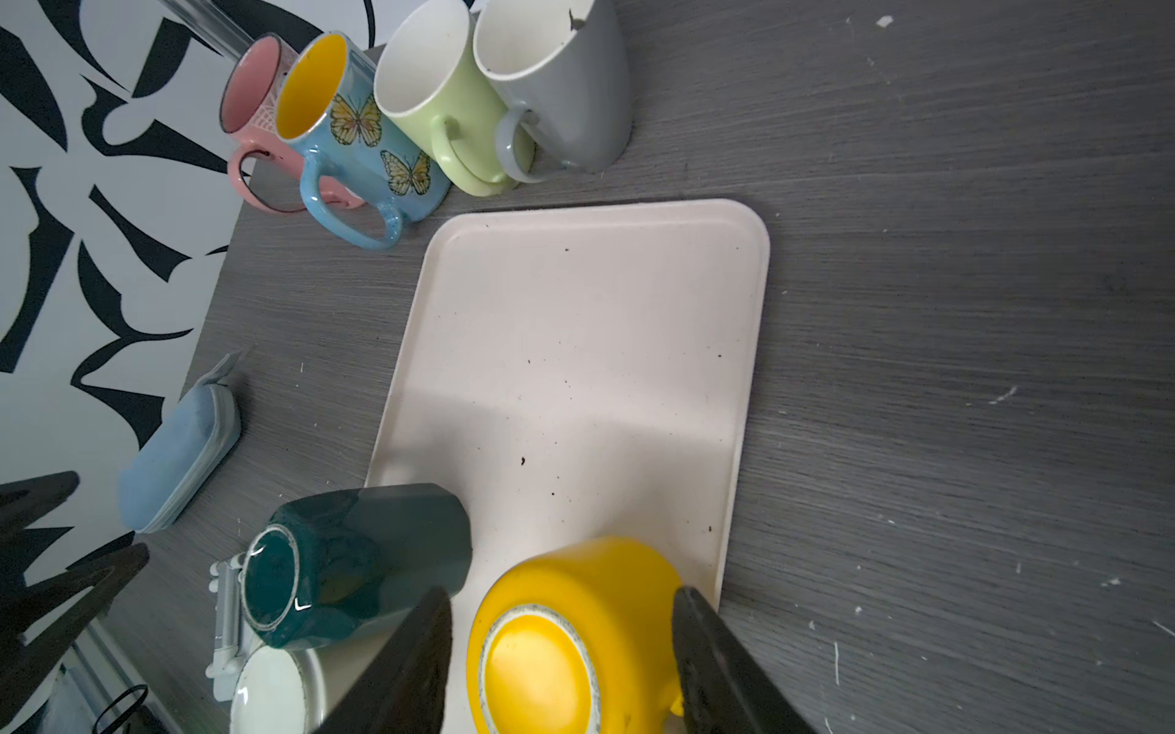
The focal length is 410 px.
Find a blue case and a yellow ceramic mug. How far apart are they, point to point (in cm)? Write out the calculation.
Blue case: pixel (197, 434), depth ≈ 42.2 cm
Yellow ceramic mug: pixel (569, 663), depth ≈ 14.7 cm
Offset in the image plane ≈ 37.7 cm
Depth offset = 42.2 − 14.7 = 27.5 cm
Distance = √(offset in the image plane² + depth offset²) = √(37.7² + 27.5²) = 46.7 cm
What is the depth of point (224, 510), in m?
0.437
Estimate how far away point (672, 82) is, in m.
0.300
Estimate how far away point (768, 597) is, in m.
0.208
